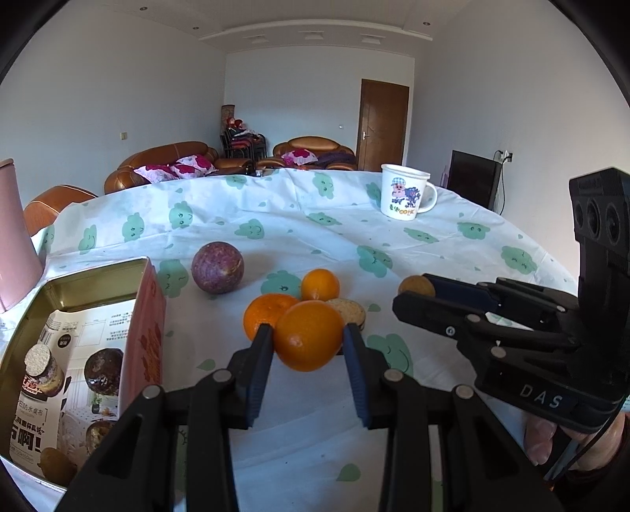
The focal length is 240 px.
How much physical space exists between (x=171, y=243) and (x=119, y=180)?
2.428 metres

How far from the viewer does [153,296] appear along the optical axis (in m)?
0.168

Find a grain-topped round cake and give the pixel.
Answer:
(347, 310)

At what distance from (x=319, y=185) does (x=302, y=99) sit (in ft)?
13.880

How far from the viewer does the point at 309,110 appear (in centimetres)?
364.8

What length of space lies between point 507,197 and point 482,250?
1.438m

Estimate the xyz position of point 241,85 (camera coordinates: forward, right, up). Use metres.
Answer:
(3.497, -1.269, 3.526)

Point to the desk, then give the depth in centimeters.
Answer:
[299,440], 11.2 centimeters

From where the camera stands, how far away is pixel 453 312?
10.6 centimetres

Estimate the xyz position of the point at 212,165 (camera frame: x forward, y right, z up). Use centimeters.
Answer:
(305.9, -137.8, 150.2)

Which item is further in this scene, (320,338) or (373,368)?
(320,338)

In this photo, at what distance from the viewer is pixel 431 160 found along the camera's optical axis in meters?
2.861

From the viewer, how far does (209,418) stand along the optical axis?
5.5 centimetres

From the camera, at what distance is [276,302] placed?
0.540 ft

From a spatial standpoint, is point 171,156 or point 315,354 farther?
point 171,156

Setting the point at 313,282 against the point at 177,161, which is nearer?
the point at 313,282

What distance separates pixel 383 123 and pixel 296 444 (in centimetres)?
463.2

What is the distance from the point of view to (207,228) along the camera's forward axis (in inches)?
13.85

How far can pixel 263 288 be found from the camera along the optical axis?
23.5 cm
